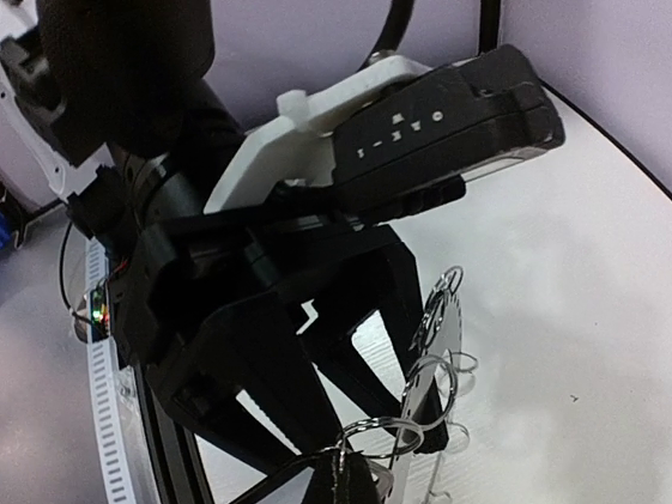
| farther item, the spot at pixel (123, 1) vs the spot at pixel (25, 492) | the spot at pixel (25, 492) |
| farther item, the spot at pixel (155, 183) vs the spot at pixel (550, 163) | the spot at pixel (550, 163) |
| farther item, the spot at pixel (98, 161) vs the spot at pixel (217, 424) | the spot at pixel (98, 161) |
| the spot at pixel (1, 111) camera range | 19.6 in |
